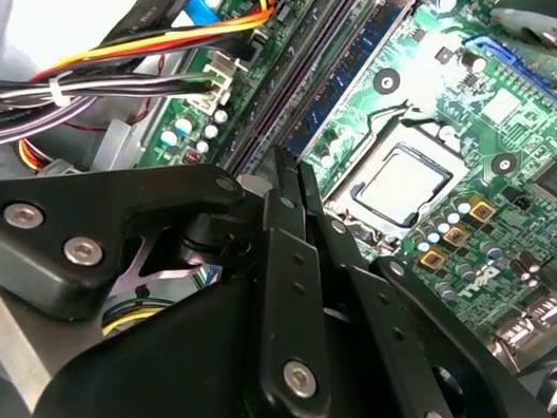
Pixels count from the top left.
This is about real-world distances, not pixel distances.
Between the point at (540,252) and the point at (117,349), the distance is 24.7 centimetres.
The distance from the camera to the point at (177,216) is 10.3 centimetres.
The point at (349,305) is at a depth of 9.8 centimetres.
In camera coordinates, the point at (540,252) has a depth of 24.1 centimetres.
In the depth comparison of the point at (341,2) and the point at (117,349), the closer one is the point at (117,349).
